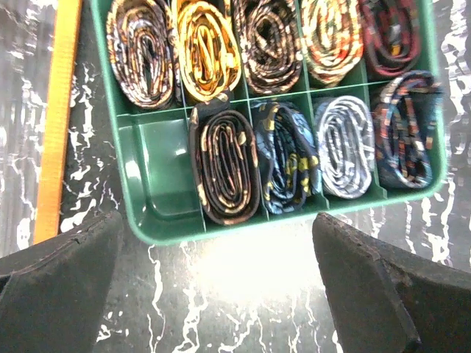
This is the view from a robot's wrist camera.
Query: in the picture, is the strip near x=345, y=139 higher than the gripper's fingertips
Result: yes
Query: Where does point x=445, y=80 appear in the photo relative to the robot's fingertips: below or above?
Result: above
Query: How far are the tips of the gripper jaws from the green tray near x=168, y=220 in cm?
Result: 21.0 centimetres
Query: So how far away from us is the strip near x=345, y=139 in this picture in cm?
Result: 32.0 centimetres
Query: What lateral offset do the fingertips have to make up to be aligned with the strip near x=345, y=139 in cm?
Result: right: 12.7 centimetres
